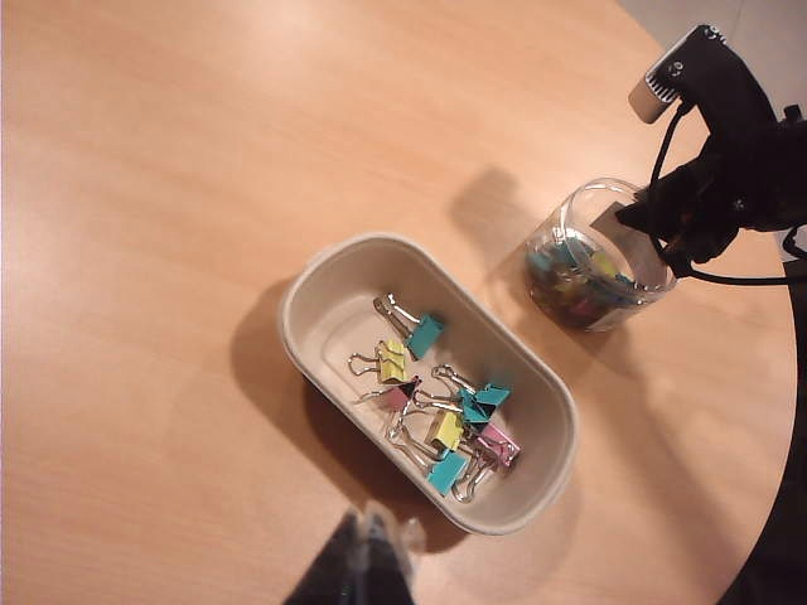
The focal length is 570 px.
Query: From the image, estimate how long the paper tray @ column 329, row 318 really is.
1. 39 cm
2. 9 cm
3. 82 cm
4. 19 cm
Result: 4
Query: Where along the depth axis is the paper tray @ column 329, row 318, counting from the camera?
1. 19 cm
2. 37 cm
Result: 2
